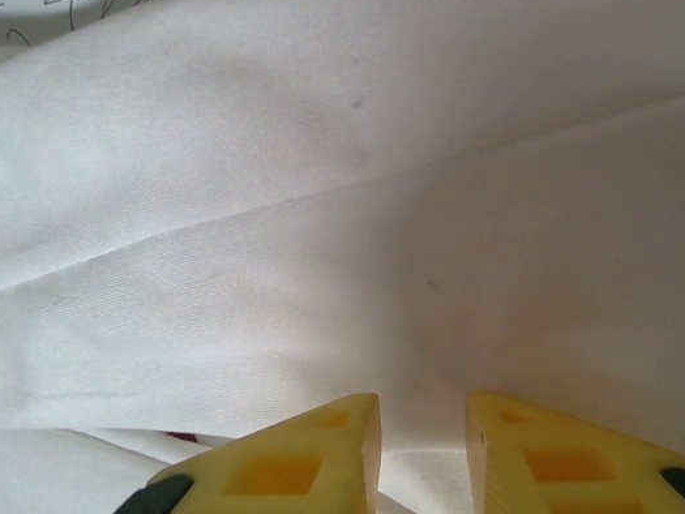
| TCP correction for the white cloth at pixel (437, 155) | 0cm to the right, 5cm up |
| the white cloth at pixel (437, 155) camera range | 9cm |
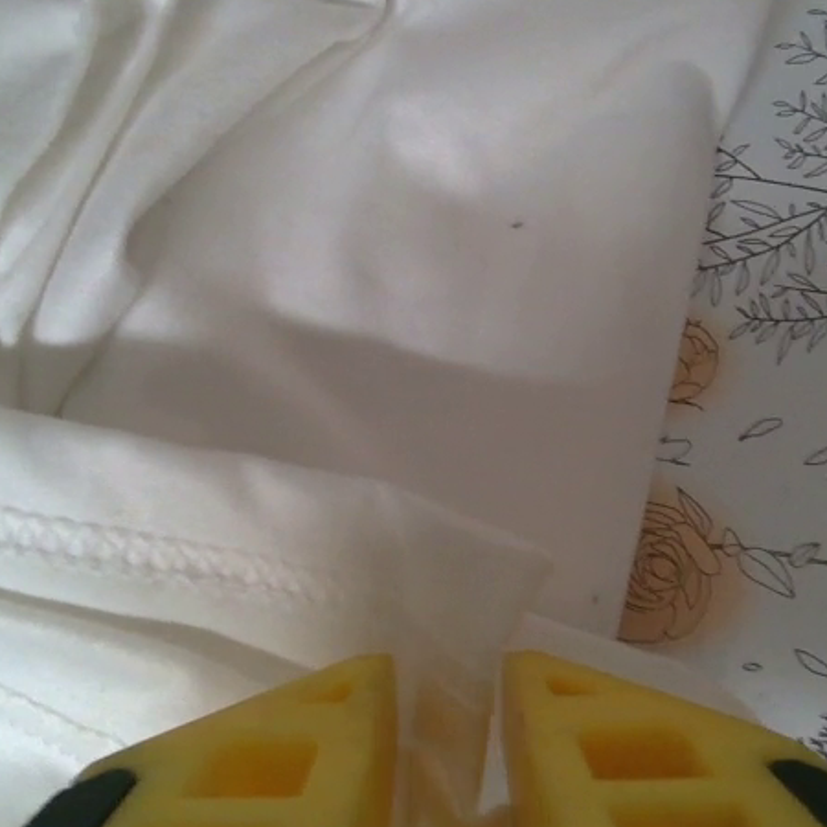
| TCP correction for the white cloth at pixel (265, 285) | 3cm to the left, 4cm up |
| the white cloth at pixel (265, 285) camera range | 14cm |
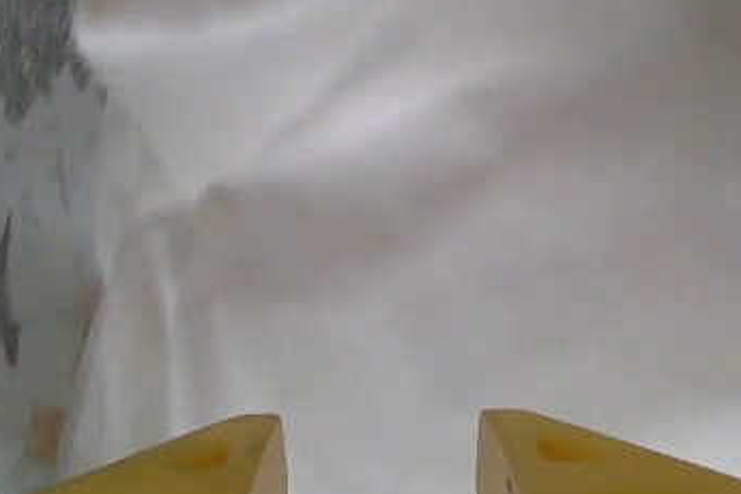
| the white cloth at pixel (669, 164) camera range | 16cm |
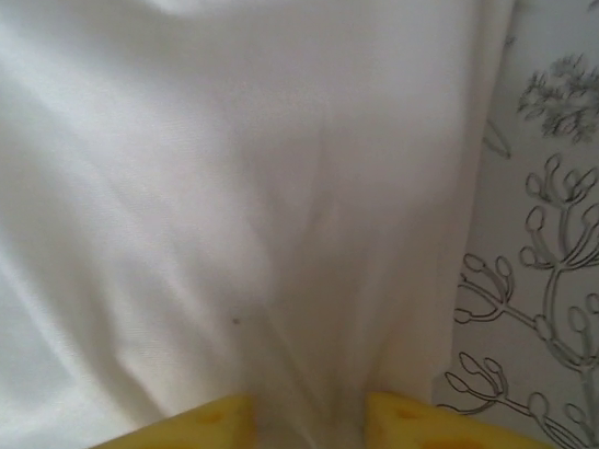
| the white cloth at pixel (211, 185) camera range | 11cm |
